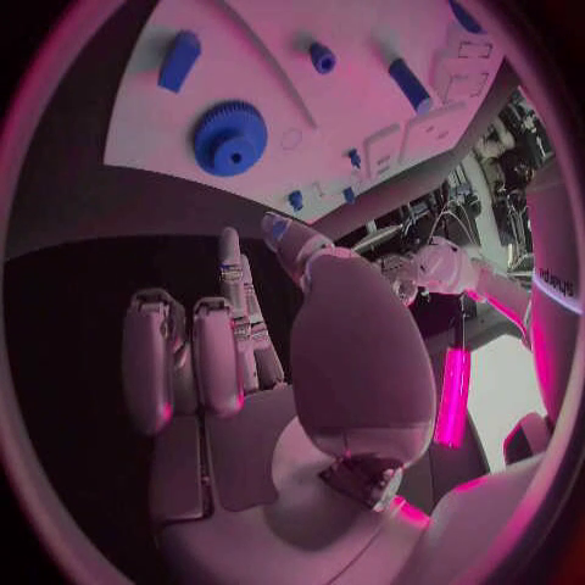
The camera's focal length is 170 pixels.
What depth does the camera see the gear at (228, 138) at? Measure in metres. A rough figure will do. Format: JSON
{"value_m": 0.10}
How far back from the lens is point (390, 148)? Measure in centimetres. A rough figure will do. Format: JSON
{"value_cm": 18}
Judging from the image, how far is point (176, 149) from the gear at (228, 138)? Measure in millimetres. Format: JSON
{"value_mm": 47}
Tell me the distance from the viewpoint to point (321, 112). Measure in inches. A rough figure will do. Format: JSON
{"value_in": 5}
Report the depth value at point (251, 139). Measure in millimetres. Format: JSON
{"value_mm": 108}
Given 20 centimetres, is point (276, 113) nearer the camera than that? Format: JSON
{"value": true}
